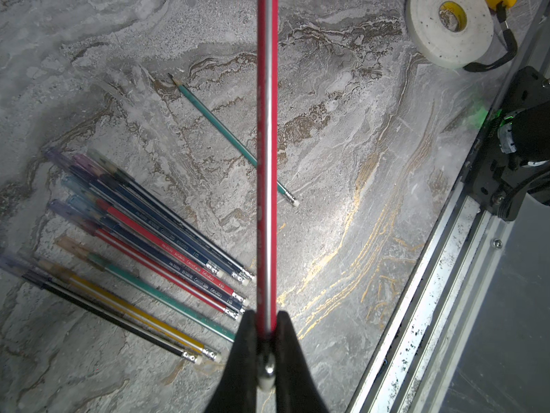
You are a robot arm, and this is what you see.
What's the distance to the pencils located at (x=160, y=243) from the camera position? Roughly 22.1 centimeters.
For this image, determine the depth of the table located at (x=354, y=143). About 26.7 centimeters from the camera.
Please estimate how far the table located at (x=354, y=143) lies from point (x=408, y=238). It's about 12.1 centimeters.
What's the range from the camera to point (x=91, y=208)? Maybe 21.2 centimeters.
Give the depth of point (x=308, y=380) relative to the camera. Its depth is about 6.4 centimeters.
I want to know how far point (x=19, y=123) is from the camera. Estimated at 20.7 centimeters.
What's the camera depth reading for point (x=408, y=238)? I'd estimate 27.2 centimeters.
